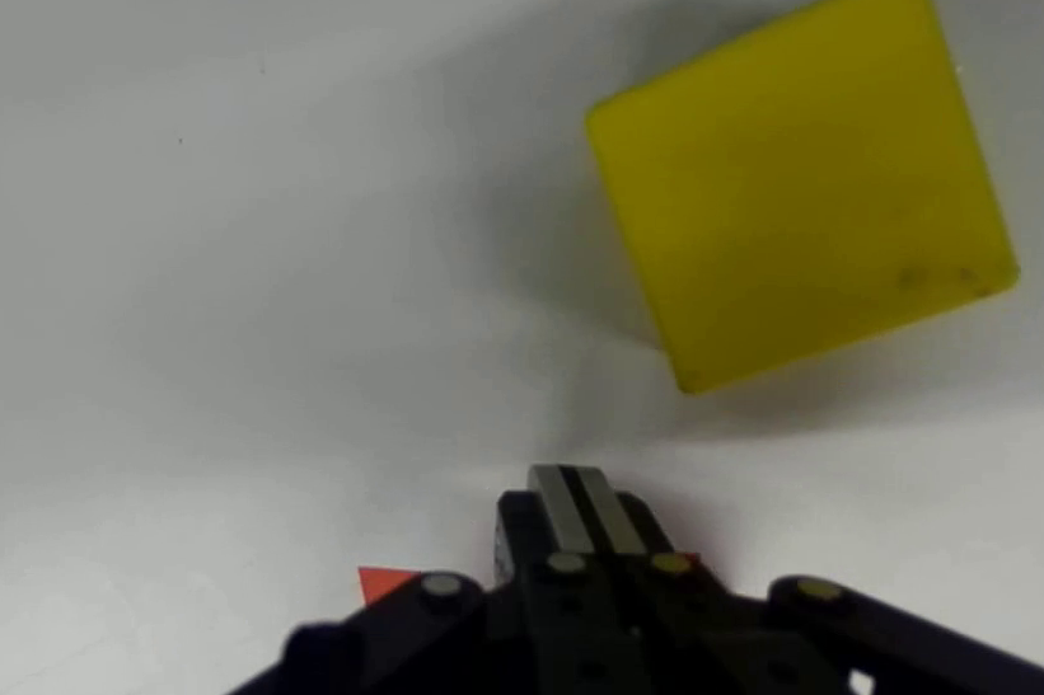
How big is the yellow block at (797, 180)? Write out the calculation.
Real span ≈ 4.8 cm
Endpoints: (749, 36), (851, 341)
Apparent span = √((851 - 749)² + (341 - 36)²) = 322 px
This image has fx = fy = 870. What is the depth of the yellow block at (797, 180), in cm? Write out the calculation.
Distance from the camera = focal length × real span / apparent span = 870 × 4.8 / 322 = 13.0 cm
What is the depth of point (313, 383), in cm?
21.6
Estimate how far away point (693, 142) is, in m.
0.134
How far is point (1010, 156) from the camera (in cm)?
16.5
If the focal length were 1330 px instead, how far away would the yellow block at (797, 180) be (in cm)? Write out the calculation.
Distance from the camera = focal length × real span / apparent span = 1330 × 4.8 / 322 = 19.8 cm
